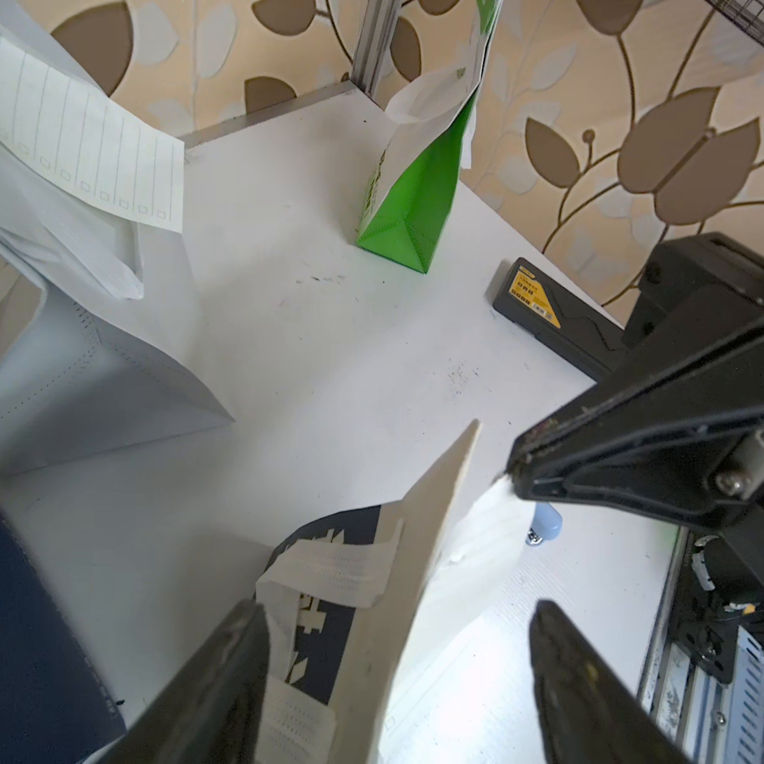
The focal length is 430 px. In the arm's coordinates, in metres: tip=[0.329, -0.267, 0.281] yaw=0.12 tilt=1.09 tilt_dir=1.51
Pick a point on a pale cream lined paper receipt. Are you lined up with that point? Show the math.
Pale cream lined paper receipt: pixel (75, 136)
Going straight down, the gripper lands at: (275, 664)
Offset right in the image ≈ -0.163 m
Offset up in the image ≈ 0.226 m
Image right, in the arm's axes = (cos(yaw), sin(yaw)) = (cos(0.12), sin(0.12)) = (0.993, 0.120)
Image up, in the arm's axes = (-sin(yaw), cos(yaw)) = (-0.120, 0.993)
Move = offset right × image right + offset up × image up = -0.163 × (0.993, 0.120) + 0.226 × (-0.120, 0.993) = (-0.189, 0.205) m
Target = tip + move = (0.329, -0.267) + (-0.189, 0.205) = (0.140, -0.062) m
Distance to move = √((-0.189)² + 0.205²) = 0.279 m
Lined up (within 0.02 m)? 0.279 ≥ 0.02, so no
